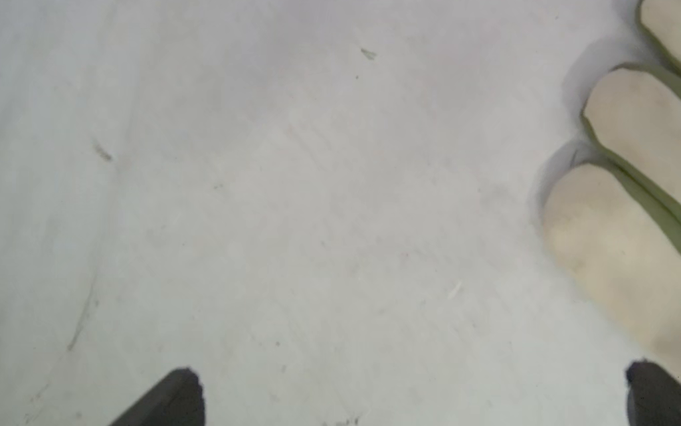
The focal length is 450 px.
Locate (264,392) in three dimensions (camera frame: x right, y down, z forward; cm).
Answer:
(-2.5, 5.9, 18.2)

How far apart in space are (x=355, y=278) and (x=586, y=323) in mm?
80

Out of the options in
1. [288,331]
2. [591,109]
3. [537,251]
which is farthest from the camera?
[288,331]

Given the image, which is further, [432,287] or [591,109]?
[432,287]

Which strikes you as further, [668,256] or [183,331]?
[183,331]

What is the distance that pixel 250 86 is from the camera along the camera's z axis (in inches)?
6.70

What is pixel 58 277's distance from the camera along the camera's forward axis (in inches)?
7.93

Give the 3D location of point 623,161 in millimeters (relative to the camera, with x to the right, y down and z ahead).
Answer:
(88, -15, 128)

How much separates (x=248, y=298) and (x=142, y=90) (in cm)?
8.5

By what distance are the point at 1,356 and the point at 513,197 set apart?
0.208 m

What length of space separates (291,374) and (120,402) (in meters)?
0.069

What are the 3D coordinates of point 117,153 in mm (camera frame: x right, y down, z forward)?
(-85, -23, 188)

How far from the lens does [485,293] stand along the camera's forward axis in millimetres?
155

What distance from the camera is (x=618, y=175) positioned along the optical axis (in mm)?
130

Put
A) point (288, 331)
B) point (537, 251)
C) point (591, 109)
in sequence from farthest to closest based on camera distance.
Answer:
point (288, 331)
point (537, 251)
point (591, 109)

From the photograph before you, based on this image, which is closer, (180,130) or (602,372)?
(602,372)

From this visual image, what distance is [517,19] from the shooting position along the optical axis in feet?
0.460

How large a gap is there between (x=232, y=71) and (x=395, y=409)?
0.422 ft

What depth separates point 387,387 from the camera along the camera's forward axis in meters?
0.169

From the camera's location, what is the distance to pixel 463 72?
5.81 inches

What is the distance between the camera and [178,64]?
0.581ft

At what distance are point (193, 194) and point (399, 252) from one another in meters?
0.081

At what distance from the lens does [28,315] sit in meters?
0.207
